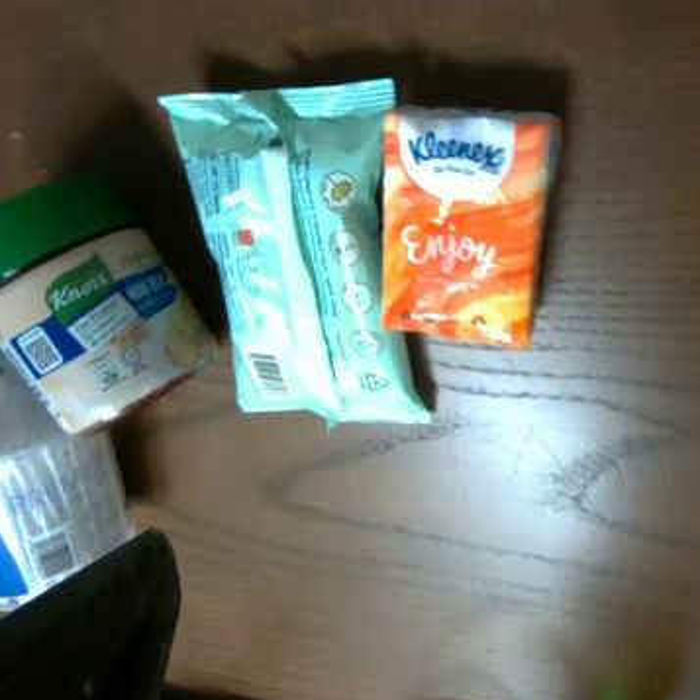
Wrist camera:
The in-plane displacement between the gripper axis and the green pack located at <279, 148> amounts to 5.1 cm to the left and 4.5 cm up.
Measured sideways from the fingers, the position of the jar located at <53, 261> is 13.1 cm to the left.
The up/down move of the end effector in its own frame that lines it up with the jar located at <53, 261> is 0.9 cm up.
Along the tool axis, the jar located at <53, 261> sits beyond the tool tip by 13.7 cm.
